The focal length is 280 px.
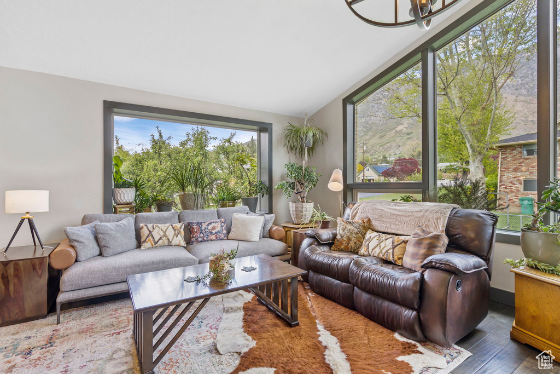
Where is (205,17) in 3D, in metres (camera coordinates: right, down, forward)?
(-0.71, -1.63, 2.67)

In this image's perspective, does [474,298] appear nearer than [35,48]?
Yes

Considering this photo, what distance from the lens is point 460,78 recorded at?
3.25m

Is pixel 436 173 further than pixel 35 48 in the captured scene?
Yes

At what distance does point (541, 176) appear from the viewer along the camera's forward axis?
253cm

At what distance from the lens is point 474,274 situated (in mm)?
2104

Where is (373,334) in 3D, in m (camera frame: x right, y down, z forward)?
(0.72, 1.14, 2.14)

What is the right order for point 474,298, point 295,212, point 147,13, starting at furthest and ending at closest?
point 295,212 → point 147,13 → point 474,298

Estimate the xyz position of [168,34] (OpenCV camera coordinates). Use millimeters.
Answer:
(-1124, -1534, 2793)

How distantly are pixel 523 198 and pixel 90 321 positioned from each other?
13.7 feet

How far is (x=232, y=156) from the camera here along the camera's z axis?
468cm

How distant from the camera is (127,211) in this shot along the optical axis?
12.0ft

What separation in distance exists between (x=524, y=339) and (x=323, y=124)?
3874 millimetres

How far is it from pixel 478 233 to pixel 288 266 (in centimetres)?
163

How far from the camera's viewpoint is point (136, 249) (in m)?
3.16

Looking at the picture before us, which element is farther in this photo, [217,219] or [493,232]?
[217,219]

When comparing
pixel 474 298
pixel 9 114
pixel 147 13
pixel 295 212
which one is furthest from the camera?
pixel 295 212

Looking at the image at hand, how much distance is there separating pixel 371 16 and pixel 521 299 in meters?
3.04

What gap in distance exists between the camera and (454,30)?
3.14 m

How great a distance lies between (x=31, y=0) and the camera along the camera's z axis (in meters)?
2.25

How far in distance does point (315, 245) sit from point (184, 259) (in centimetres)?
145

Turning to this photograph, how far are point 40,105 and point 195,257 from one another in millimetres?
2464

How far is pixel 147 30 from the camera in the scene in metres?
2.71
